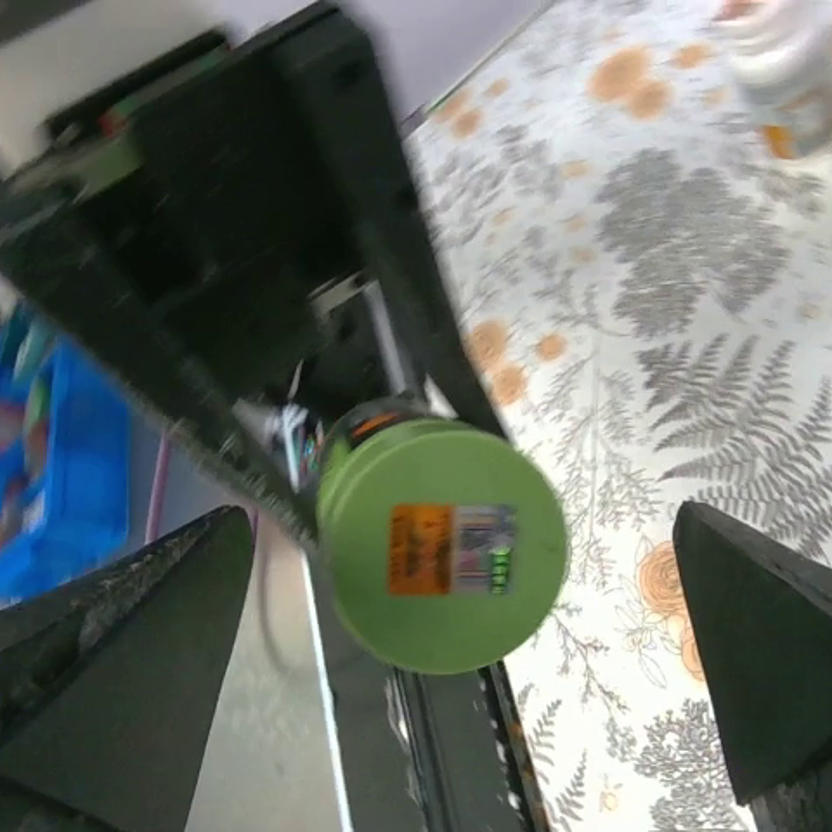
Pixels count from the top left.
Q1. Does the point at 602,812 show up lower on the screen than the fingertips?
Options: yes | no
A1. yes

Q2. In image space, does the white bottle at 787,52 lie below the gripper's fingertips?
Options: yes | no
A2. no

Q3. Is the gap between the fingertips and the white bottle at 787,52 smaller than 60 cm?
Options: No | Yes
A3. Yes

